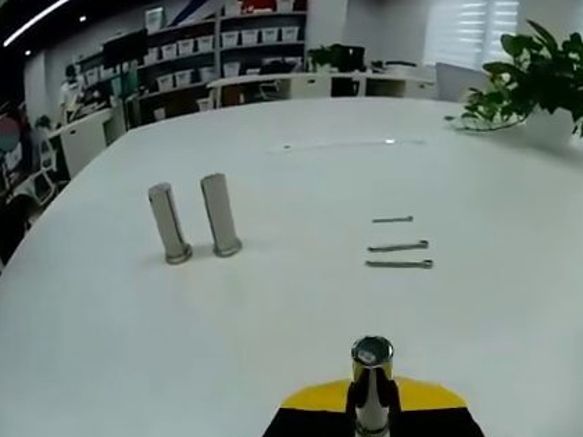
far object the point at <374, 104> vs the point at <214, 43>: the point at <214, 43>
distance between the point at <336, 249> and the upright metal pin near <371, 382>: 15.1 cm
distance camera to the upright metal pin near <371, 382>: 8.8 cm
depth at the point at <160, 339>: 17.1 cm
